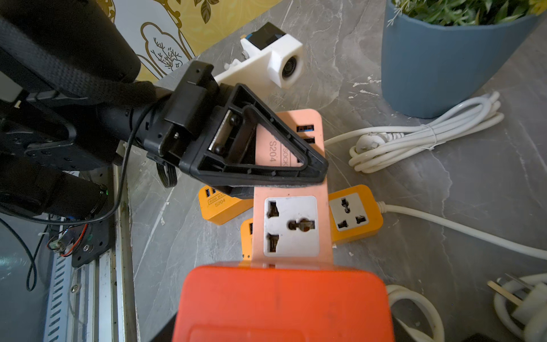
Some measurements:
Tell which is farther away: the strip located at <291, 225> or the surface at <94, 281>.
Answer: the surface at <94, 281>
Find which of the surface at <317, 190> and the plug located at <369, 142> lies farther from the camera.
Answer: the plug located at <369, 142>
how far away is the surface at <407, 103> from the camera in this shot
Answer: about 239 mm
Need to know the nearer one: the surface at <148, 204> or the surface at <493, 19>.
Answer: the surface at <493, 19>
